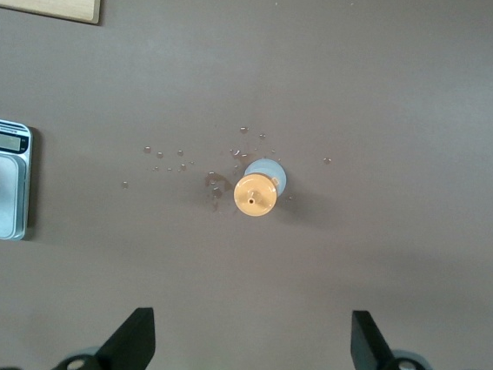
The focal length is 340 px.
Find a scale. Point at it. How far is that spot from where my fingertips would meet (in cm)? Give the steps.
Where the fingertips would meet: pixel (255, 317), depth ≈ 16.4 cm
Scale: pixel (13, 136), depth ≈ 55.4 cm
Ahead = object depth − fingertip depth = 55.4 − 16.4 = 39.0 cm
Right of the fingertips ≈ -42.9 cm
Down from the fingertips ≈ -15.7 cm
Distance = √(ahead² + right² + down²) = √(39.0² + (-42.9)² + (-15.7)²) = 60.1 cm
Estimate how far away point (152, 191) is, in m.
0.582
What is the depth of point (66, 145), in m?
0.575
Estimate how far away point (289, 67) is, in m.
0.538
